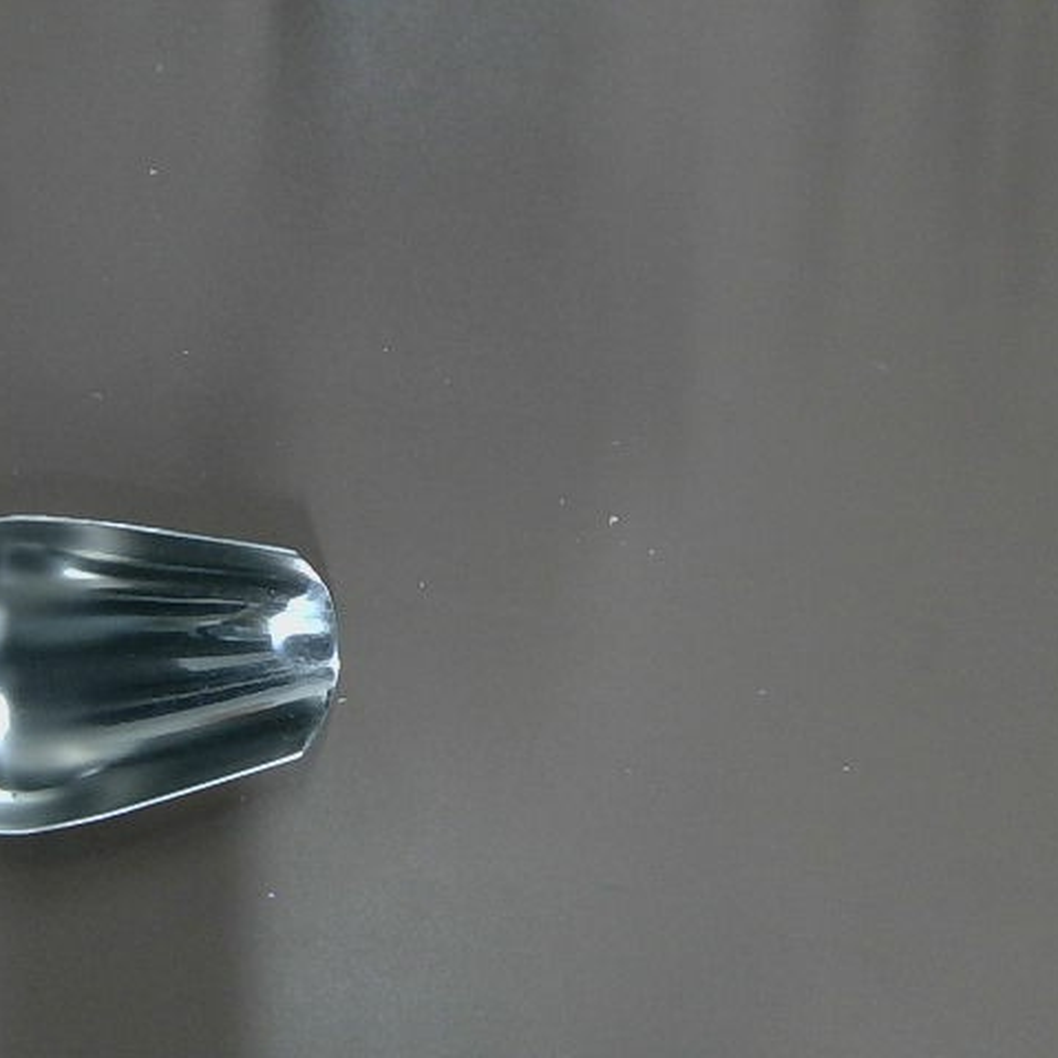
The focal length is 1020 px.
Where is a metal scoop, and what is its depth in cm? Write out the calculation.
Position in the image: (54, 672)
Edge pixels: (15, 517), (15, 831)
Apparent span = 831 - 517 = 314 px
Physical span ~ 9.7 cm
Distance = focal length * physical span / apparent span = 1020 * 9.7 / 314 = 31.5 cm
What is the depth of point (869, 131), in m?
0.364
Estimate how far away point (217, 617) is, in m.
0.343
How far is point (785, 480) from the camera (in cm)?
36.1
